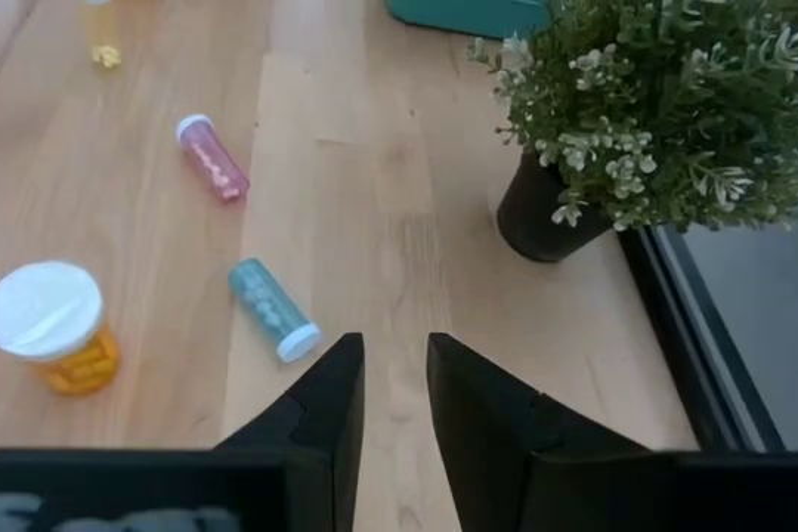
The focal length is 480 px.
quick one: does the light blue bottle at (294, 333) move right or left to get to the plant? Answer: right
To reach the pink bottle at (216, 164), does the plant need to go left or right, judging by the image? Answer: left
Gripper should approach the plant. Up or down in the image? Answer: up
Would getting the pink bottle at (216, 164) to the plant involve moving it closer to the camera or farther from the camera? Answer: closer
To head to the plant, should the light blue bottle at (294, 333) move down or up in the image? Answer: up
